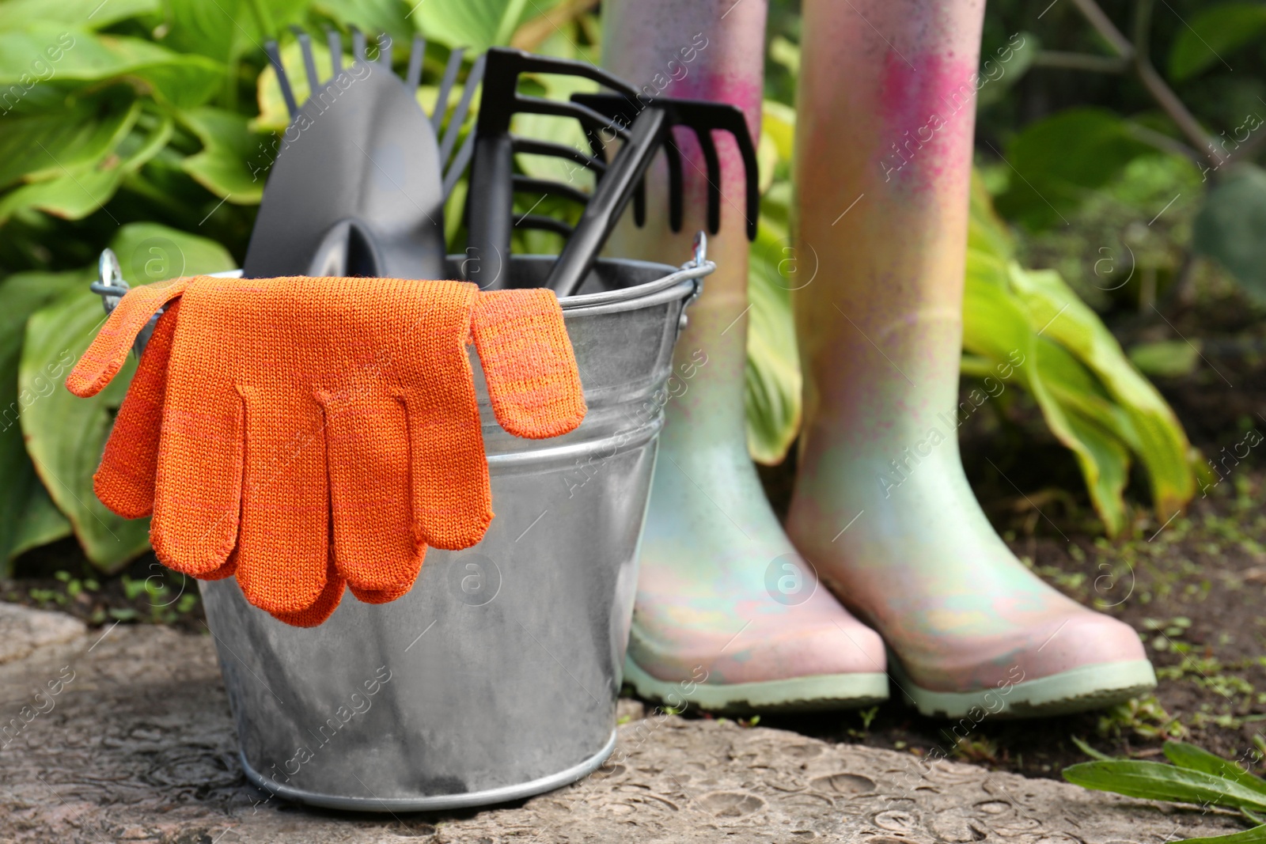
The estimated depth of the orange knitted glove near (322, 425) from the camera is 0.683 m.
Between the boot sole near (763, 692) and the metal bucket near (483, 603), the one lying at greater depth is the boot sole.
From the camera's viewpoint, the closer of the point at (777, 397) and the point at (217, 356) is the point at (217, 356).
The depth of the glove finger near (282, 502) is 0.685 m.
From where the picture was taken, the point at (548, 557) is about 0.743 m away.
